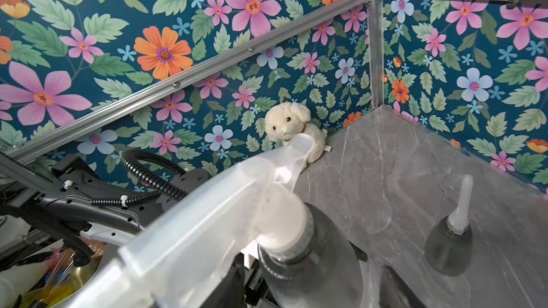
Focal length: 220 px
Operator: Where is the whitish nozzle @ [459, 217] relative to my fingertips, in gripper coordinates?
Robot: 25.6 centimetres right; 16.2 centimetres down; 22.3 centimetres forward.
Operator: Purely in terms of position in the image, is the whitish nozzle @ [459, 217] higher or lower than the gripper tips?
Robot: Higher.
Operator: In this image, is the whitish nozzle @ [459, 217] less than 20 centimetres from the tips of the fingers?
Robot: No.
